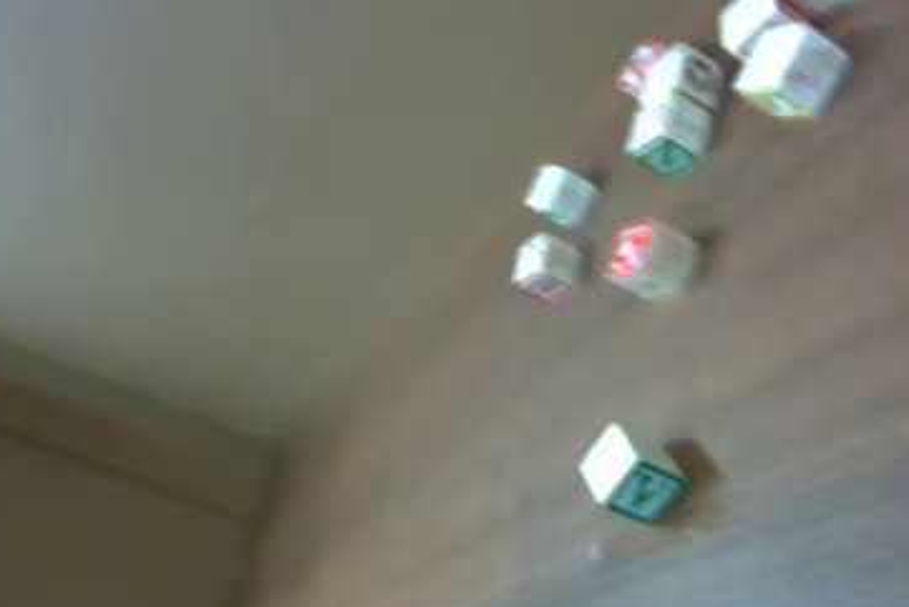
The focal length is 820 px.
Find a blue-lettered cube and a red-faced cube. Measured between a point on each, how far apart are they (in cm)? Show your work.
Blue-lettered cube: at (630, 472), depth ≈ 36.1 cm
Red-faced cube: at (653, 260), depth ≈ 41.6 cm
Gap across the image ≈ 10.7 cm
Depth gap = 41.6 - 36.1 = 5.5 cm
Straight-line distance = sqrt(gap across the image^2 + depth gap^2) = sqrt(10.7^2 + 5.5^2) = 12.0 cm
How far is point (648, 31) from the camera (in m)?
0.57
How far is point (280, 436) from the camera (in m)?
1.14
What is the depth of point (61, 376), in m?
1.08
